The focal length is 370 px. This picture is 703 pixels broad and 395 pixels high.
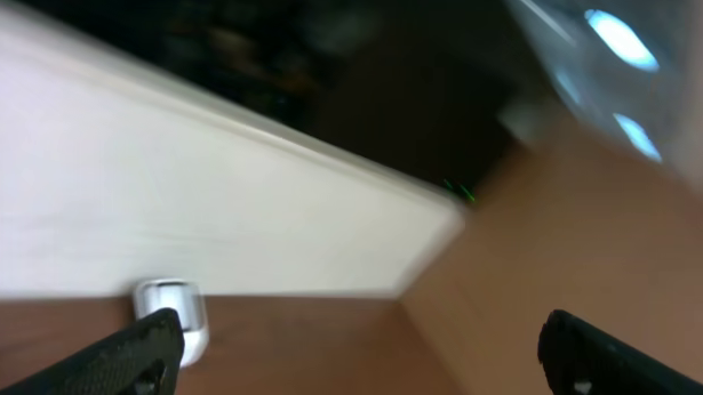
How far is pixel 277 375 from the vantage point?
0.703m

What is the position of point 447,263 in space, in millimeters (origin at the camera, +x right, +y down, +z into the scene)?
(301, 206, 1156)

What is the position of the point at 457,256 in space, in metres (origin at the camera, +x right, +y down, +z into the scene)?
(0.328, 0.181, 1.137)

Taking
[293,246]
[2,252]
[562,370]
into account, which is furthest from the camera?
[293,246]

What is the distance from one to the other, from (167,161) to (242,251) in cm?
25.6

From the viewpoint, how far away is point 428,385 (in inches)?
37.76

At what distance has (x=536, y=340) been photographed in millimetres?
952

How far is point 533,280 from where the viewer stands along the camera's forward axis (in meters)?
0.982

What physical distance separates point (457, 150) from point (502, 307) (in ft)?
1.521

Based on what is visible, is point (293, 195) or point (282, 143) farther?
point (293, 195)

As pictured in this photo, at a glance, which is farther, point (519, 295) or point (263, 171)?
point (519, 295)

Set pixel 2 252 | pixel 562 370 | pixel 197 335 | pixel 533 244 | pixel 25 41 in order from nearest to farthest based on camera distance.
pixel 562 370 < pixel 25 41 < pixel 2 252 < pixel 197 335 < pixel 533 244

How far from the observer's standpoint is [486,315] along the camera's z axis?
1.049 metres

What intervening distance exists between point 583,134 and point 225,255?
0.928 m

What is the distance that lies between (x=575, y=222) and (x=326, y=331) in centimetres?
68.7

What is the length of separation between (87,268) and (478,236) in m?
0.951

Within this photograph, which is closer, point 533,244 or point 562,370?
point 562,370

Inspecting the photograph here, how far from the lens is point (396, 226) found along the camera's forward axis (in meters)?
0.981

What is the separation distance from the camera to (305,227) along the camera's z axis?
0.784m

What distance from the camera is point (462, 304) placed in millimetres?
1103

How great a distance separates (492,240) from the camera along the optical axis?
107.5 centimetres

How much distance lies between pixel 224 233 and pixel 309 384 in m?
0.342

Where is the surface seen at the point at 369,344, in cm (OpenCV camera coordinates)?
(4.8, 38.0, 95.5)
